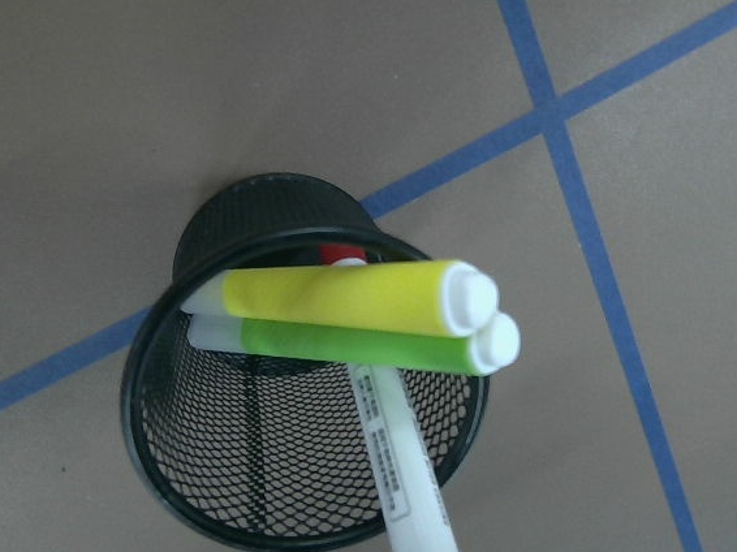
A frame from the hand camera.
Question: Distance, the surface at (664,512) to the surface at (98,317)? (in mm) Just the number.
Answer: 297

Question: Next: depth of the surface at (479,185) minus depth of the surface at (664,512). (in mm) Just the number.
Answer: -79

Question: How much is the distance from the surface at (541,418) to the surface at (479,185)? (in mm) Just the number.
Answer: 117

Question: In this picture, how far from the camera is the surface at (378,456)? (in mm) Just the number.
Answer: 157

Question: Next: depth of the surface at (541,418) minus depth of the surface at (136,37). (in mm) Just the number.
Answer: 84

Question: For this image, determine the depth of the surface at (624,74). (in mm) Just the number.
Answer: 240

